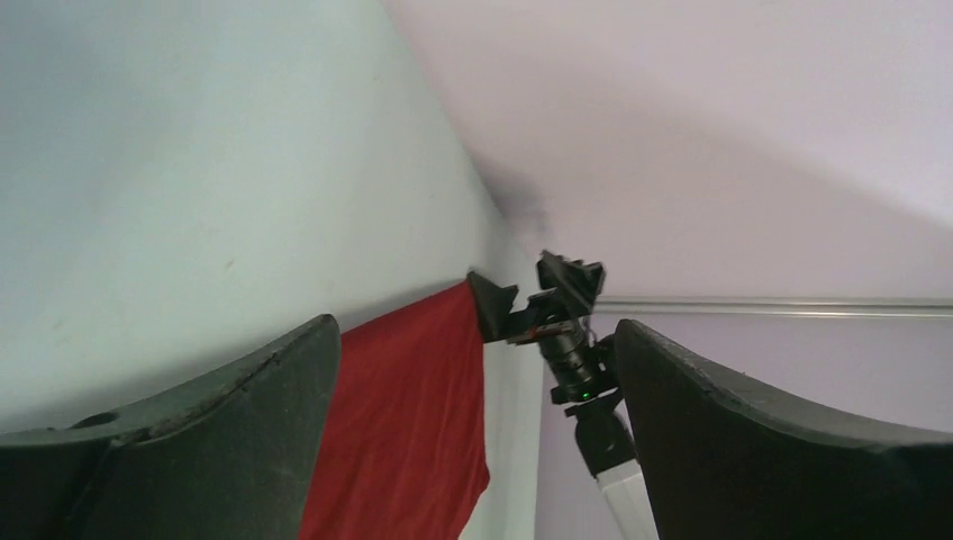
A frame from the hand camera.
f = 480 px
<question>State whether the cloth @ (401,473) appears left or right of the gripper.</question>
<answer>left</answer>
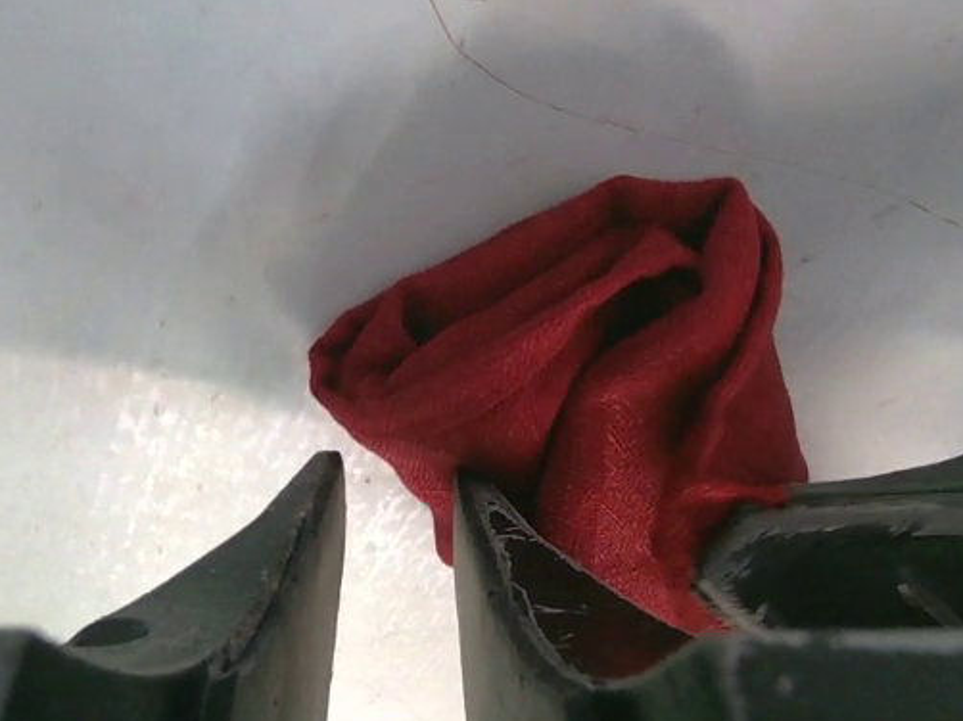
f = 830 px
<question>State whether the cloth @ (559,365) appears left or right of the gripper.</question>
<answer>right</answer>
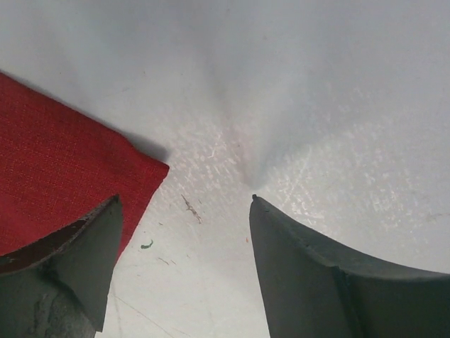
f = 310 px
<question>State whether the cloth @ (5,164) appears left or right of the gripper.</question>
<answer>left</answer>
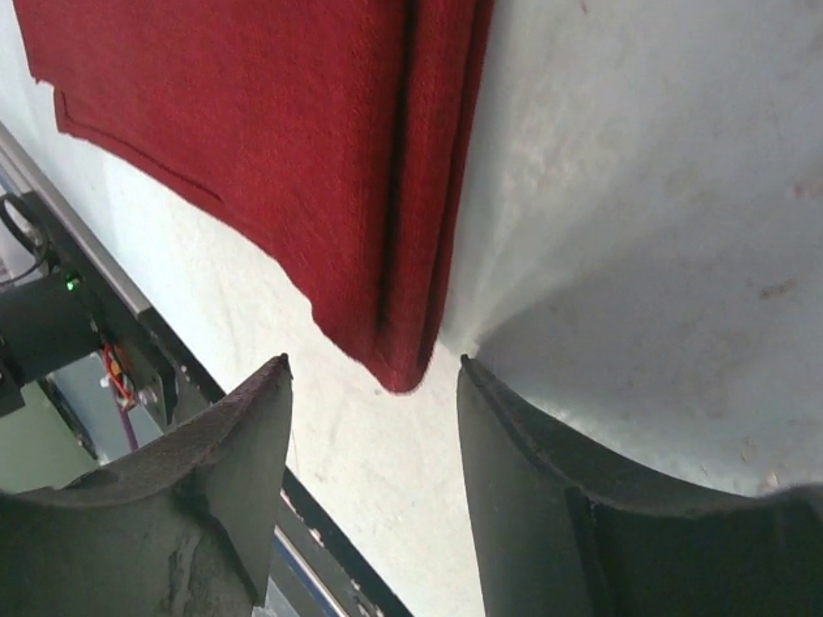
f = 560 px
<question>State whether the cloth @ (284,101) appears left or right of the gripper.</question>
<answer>left</answer>
